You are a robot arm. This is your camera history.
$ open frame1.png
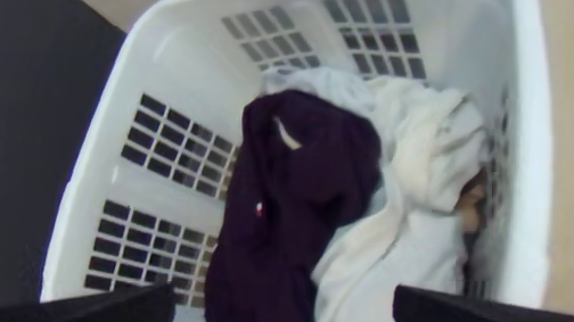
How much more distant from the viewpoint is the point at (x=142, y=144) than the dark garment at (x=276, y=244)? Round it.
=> About 3 inches.
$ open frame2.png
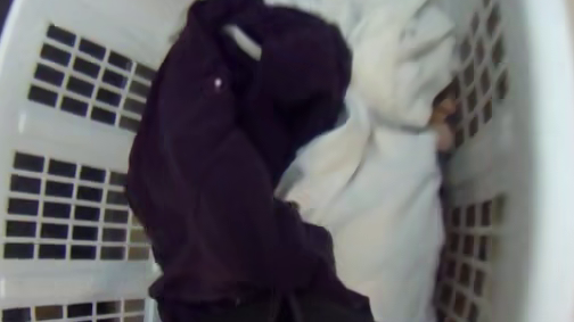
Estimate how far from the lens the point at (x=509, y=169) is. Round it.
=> About 6 inches.
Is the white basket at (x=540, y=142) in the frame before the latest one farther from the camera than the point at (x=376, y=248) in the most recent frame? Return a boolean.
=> False
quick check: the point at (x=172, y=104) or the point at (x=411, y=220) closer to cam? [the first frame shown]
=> The point at (x=411, y=220).
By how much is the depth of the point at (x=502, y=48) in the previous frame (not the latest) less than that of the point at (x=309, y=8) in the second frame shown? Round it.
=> 3 inches.
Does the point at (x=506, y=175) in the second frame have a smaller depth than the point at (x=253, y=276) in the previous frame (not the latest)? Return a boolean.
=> True
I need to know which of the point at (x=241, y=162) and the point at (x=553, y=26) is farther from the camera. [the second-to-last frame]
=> The point at (x=241, y=162).
